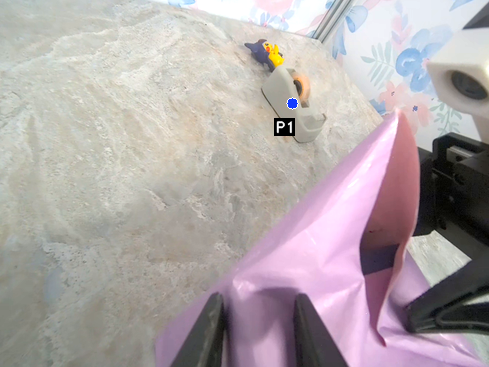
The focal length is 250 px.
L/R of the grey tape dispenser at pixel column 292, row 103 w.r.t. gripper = Right
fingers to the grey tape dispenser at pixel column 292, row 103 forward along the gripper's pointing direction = 32.6 cm
